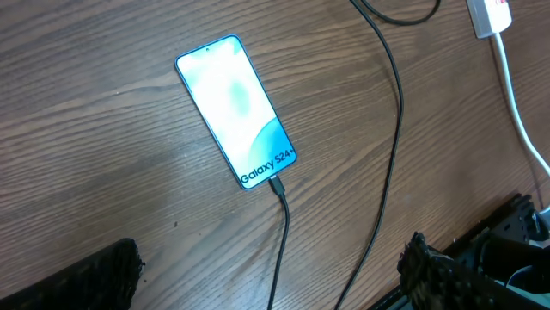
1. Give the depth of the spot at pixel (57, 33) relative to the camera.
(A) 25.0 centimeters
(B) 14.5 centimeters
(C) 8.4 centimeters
A
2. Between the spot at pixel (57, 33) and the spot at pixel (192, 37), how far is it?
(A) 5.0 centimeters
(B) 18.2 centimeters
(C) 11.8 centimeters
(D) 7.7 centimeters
C
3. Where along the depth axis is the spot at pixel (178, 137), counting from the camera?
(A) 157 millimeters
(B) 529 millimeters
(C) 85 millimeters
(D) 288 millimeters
D
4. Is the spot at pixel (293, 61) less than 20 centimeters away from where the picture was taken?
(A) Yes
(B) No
B
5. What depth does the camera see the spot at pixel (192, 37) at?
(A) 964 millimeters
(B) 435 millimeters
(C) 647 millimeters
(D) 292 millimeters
D
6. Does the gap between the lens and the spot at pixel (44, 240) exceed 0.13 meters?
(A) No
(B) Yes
B
